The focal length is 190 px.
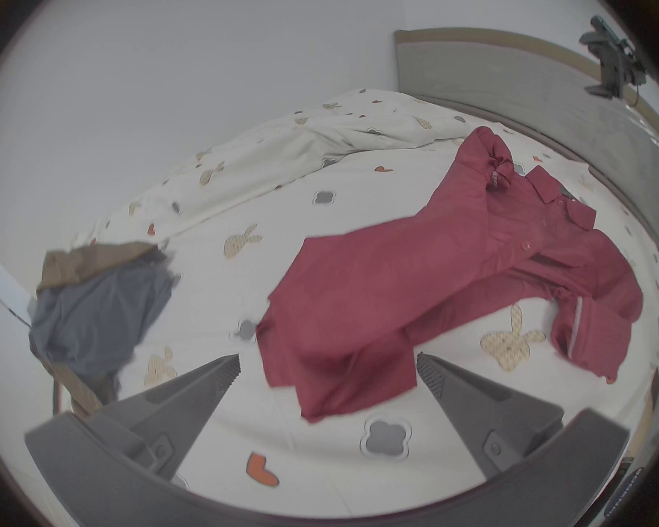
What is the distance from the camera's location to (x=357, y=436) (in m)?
0.133

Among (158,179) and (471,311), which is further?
(158,179)

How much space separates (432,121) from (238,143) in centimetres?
67.1

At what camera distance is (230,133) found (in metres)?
0.679

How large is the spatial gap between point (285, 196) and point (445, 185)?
307 millimetres

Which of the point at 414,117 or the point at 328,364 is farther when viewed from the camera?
the point at 414,117

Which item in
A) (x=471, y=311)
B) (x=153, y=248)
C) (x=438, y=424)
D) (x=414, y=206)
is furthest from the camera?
(x=153, y=248)

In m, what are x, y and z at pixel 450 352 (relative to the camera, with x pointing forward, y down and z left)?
(0.158, 0.087, -0.120)

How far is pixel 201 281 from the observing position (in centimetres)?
29.4

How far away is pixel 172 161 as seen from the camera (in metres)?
0.632

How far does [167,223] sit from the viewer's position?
0.451m

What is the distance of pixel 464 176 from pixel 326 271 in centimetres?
27.1

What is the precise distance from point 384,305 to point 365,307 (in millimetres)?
16

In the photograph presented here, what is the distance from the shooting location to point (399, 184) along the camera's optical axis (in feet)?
1.082

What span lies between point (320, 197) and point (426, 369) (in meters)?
0.336

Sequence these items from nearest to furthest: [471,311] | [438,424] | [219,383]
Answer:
[219,383] → [438,424] → [471,311]

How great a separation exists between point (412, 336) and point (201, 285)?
32.7 cm

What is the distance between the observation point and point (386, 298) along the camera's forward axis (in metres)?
0.147

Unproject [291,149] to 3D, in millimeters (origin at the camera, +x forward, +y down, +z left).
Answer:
(408, -275, 91)

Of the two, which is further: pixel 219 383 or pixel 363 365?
pixel 363 365

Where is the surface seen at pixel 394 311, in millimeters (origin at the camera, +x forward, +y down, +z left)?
(146, 39, -52)

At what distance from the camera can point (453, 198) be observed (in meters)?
0.218

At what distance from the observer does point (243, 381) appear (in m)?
0.181
